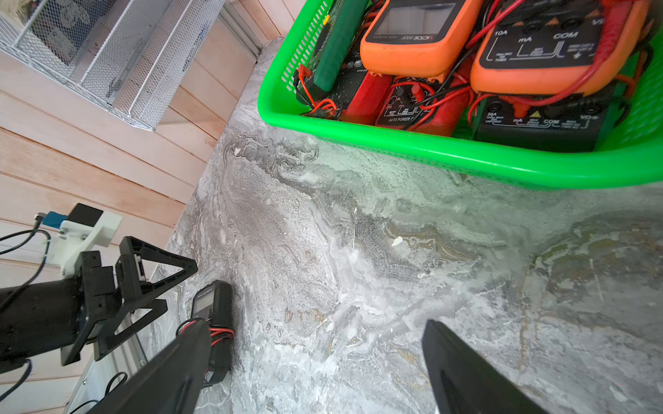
(1) how much the gripper must go left-right, up-down and front-back for touching the orange multimeter at (537, 52)? (in cm) Roughly is fine. Use signs: + is right and down and forward.
Solution: [+14, -10, +11]
(2) Is the green basket at (578, 168) at a distance of less than 20 cm from the tips of the gripper fingers? True or false?
Solution: true
(3) whats the distance gripper tips -> the black rectangular multimeter at (212, 299)
(in cm) Roughly is fine.
Solution: 29
(4) Please state the horizontal and vertical adjustment that aligns the gripper's axis with the yellow-orange-cased multimeter at (415, 38). (in cm) Roughly is fine. Use signs: + is right and down.
Solution: [+8, -12]
(5) how far is the yellow-orange-cased multimeter at (415, 38) in front of gripper along the direction its pointing
(in cm) Roughly is fine.
Solution: 16
